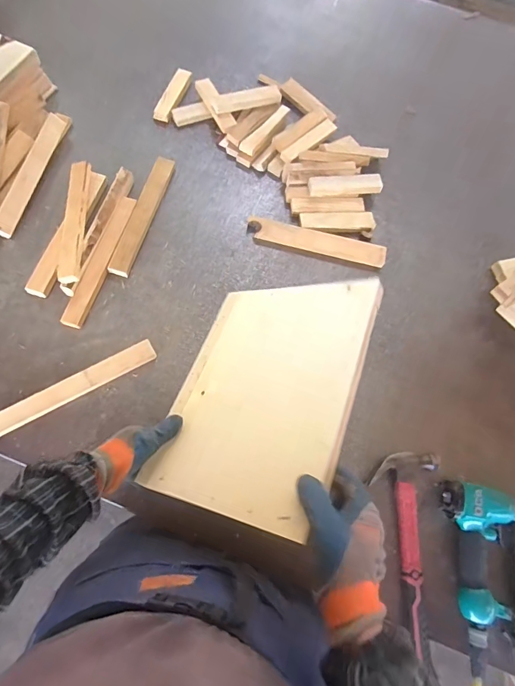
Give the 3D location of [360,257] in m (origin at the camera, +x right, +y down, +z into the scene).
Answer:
(0.208, -0.174, 0.800)

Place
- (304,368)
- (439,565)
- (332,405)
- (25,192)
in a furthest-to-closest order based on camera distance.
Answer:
(25,192) → (439,565) → (304,368) → (332,405)

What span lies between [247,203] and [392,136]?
42.4 centimetres

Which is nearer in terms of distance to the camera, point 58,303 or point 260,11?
point 58,303

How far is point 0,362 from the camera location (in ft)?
2.27

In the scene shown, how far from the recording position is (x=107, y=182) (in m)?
0.81

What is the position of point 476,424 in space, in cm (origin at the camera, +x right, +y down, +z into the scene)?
(40.2, 14.9, 72.3)

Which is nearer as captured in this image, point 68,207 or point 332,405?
point 332,405

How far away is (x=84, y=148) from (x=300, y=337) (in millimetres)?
665

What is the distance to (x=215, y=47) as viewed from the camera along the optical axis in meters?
1.03

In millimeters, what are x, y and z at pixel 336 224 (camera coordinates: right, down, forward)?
(165, -249, 827)

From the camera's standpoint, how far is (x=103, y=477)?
50.2 cm

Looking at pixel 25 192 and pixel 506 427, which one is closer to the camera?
pixel 506 427

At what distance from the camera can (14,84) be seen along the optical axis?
0.85m

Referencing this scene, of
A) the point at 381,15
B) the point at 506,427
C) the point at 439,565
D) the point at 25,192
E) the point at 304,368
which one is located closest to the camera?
the point at 304,368

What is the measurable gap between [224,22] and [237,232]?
69.4cm

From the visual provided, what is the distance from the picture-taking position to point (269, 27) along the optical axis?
1.06m

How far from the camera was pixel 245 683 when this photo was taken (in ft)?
1.04

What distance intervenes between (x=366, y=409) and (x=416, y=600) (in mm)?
292

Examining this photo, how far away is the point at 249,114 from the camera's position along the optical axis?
0.90m

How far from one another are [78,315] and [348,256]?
0.53m

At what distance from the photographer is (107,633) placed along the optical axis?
317 mm

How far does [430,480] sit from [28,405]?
2.302 ft
